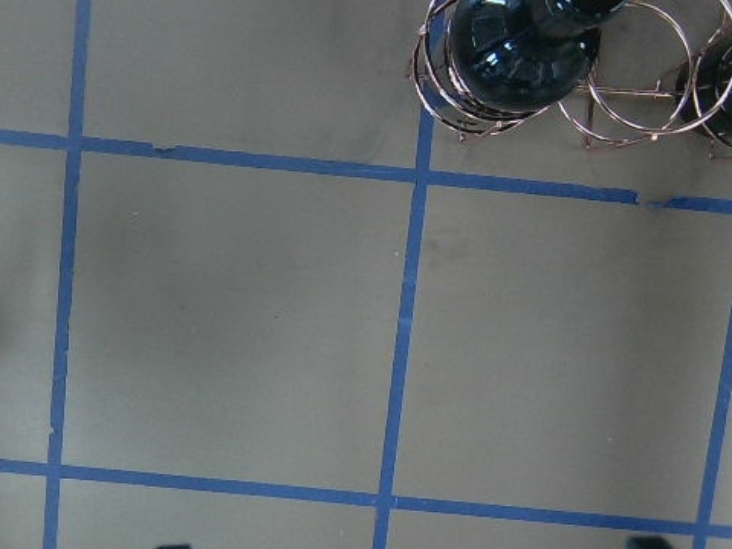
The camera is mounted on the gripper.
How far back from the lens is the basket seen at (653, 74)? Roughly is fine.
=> 497 mm
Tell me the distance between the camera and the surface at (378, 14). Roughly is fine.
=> 490 mm
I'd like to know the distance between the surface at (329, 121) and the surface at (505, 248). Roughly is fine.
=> 153 mm
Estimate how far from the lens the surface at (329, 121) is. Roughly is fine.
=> 496 mm
